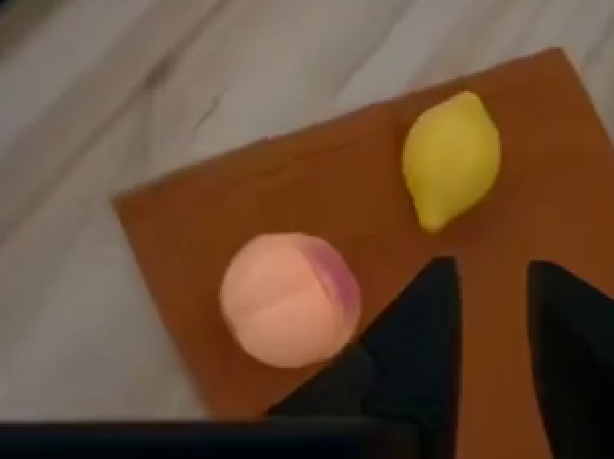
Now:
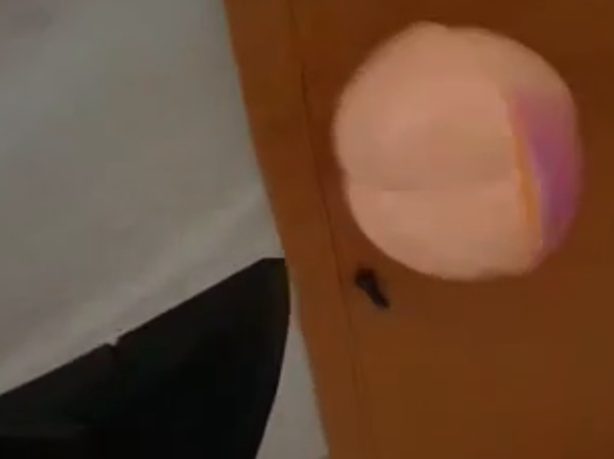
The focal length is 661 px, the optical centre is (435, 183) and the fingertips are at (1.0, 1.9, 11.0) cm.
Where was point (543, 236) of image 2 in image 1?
[342, 319]
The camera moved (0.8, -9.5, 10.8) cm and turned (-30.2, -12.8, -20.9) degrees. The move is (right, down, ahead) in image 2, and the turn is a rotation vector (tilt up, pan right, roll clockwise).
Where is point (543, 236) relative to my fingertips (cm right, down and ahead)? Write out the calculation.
Match in image 1: (342, 319)
Lens distortion: small
Corrected for the turn = (342, 319) rotated by (30.2, 12.8, 20.9) degrees = (512, -49)
Parallax in y = -49 - 236 = -285 px
Pixels from centre = -49 - 183 = -232 px
Depth = (focal length * move down - pixels from centre * move ahead) / parallax = (661 * (-9.5) - (-232) * 10.8) / (-285) = (-6279.5 - (-2505.6)) / (-285) = -3773.9 / (-285) = 13.2 cm
Right of the camera = (x - centre x) * depth / focal length = (543 - 435) * 13.2 / 661 = 2.2 cm
Down from the camera = (y - centre y) * depth / focal length = (236 - 183) * 13.2 / 661 = 1.1 cm
Offset = (right, down, depth) - fingertips = (2.2, 1.1, 13.2) - (1.0, 1.9, 11.0) = (1.2, -0.8, 2.2) cm
Would the fingertips close on that exact spot? no
